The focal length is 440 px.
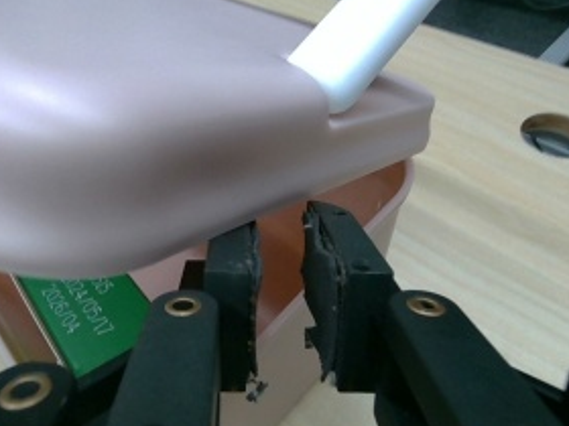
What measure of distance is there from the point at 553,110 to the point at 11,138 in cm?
40.7

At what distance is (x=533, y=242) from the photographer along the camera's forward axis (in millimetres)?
297

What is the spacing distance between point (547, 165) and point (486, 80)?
4.09 inches

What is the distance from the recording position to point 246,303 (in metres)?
0.076

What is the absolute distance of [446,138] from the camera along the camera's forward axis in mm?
358

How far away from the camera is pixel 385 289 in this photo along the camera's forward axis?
0.075m

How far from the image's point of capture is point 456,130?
1.191 ft

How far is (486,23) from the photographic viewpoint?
1.573m

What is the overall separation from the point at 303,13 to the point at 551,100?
25.8 cm

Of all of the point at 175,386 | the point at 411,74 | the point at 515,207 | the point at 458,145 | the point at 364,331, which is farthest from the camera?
the point at 411,74

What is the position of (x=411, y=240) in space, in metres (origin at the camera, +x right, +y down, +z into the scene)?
(0.083, 0.018, 0.302)

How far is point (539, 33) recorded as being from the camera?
4.955 feet

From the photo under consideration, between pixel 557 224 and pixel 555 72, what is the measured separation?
0.170 m

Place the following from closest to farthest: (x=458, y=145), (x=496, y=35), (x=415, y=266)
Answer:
(x=415, y=266), (x=458, y=145), (x=496, y=35)

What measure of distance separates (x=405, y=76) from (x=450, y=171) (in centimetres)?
11.9

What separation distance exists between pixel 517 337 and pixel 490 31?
1.550m

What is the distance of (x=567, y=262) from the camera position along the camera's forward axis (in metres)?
0.287

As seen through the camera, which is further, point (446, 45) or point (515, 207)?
point (446, 45)

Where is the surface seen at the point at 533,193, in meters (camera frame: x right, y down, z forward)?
(0.170, -0.013, 0.321)

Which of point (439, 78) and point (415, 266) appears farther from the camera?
point (439, 78)

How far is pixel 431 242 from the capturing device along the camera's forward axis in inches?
11.85

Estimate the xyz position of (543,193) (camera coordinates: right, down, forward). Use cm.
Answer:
(17.6, -1.3, 32.1)

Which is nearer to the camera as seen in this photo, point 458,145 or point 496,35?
point 458,145
